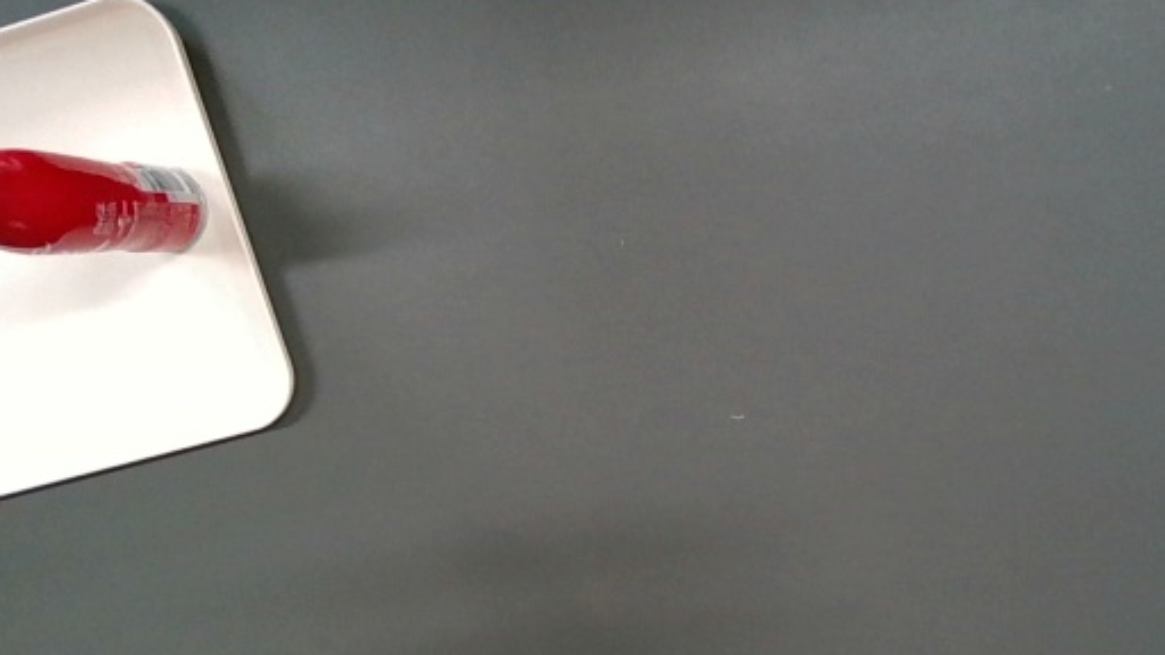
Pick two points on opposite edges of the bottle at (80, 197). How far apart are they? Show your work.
Real size: about 4.7 cm
Edge pixels: (80, 158), (80, 251)
Size in the image = 251 - 158 = 93 px
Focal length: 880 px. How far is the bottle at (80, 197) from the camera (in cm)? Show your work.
Distance from the camera = focal length * real size / size in the image = 880 * 4.7 / 93 = 44.5 cm
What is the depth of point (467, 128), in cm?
51.8
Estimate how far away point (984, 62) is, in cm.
49.5
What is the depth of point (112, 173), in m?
0.46
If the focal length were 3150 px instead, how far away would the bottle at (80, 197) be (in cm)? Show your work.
Distance from the camera = focal length * real size / size in the image = 3150 * 4.7 / 93 = 159.2 cm
